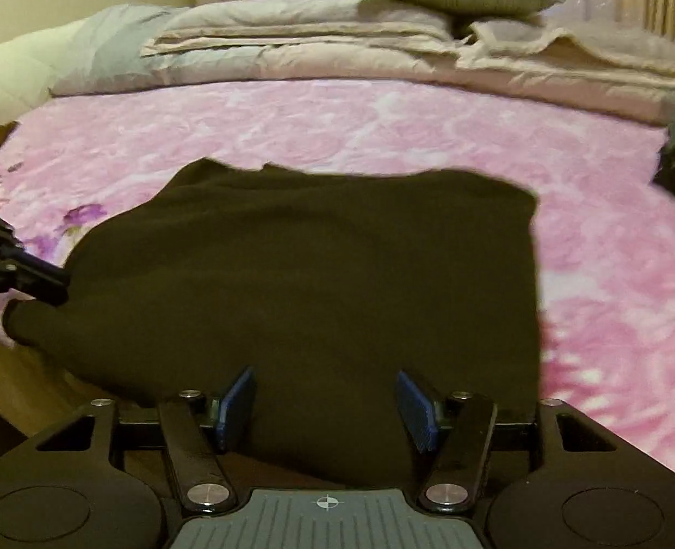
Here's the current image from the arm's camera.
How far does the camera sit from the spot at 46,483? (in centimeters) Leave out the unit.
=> 4.6
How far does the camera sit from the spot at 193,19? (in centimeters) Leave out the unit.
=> 79.0
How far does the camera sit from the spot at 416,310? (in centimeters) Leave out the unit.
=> 17.4
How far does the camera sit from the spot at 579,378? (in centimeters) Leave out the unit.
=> 19.4
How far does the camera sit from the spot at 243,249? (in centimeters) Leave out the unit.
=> 20.6
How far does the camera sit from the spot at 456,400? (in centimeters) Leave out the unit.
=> 8.8
